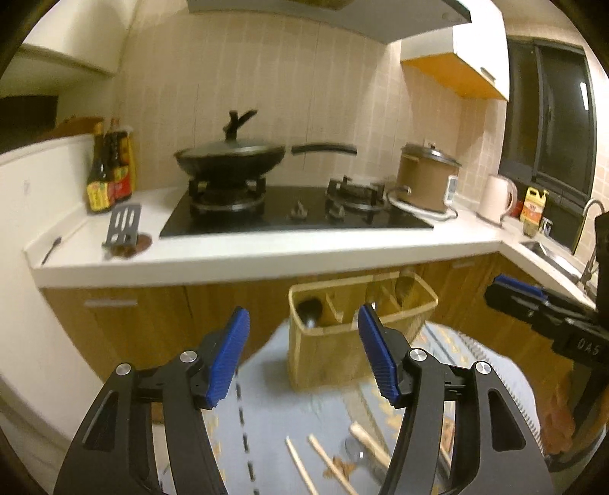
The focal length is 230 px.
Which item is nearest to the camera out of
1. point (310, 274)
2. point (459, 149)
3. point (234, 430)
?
point (234, 430)

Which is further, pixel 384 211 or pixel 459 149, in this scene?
pixel 459 149

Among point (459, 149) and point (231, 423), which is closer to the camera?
point (231, 423)

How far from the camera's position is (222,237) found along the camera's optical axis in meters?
0.431

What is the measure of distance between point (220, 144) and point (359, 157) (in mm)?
677

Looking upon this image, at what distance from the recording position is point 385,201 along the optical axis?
782 mm

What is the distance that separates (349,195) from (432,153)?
0.382m

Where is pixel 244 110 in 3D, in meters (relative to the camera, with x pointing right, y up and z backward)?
(-0.224, 0.533, -0.748)

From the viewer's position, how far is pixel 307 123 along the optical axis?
846 mm

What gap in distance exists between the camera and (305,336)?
0.219m

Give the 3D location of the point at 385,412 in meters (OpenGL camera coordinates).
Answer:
(0.114, -0.226, -0.259)

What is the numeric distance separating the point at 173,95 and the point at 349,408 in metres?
1.031

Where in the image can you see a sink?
(551, 255)

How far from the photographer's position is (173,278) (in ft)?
1.175

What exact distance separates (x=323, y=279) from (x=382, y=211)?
34.4 centimetres

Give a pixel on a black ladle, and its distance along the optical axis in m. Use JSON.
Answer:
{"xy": [310, 310], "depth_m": 0.273}

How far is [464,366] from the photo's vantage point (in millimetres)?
315

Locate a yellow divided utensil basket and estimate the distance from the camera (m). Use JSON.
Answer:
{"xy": [324, 358], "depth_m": 0.247}

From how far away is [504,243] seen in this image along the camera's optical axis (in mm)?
659

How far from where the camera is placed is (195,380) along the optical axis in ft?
0.209
